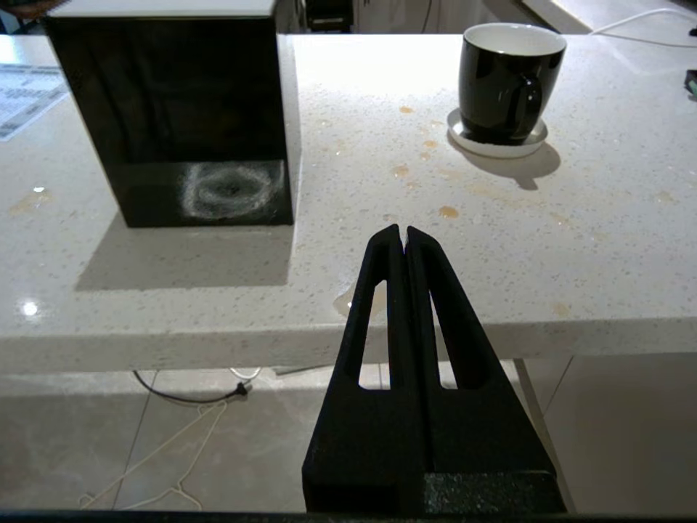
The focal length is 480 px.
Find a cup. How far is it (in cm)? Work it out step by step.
Location: (511, 51)
Edges: (459, 77), (552, 90)
Apparent size = √((552 - 459)² + (90 - 77)²) = 94 px
Physical size ≈ 8.6 cm
Depth = focal length · physical size / apparent size = 480 · 8.6 / 94 = 43.9 cm
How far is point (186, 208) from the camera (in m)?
0.372
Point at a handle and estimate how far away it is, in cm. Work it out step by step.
Location: (524, 111)
Edges: (520, 136), (531, 74)
Apparent size = √((531 - 520)² + (136 - 74)²) = 63 px
Physical size ≈ 5.9 cm
Depth = focal length · physical size / apparent size = 480 · 5.9 / 63 = 45.0 cm
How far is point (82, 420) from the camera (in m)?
1.233
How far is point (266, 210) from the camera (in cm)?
37.8
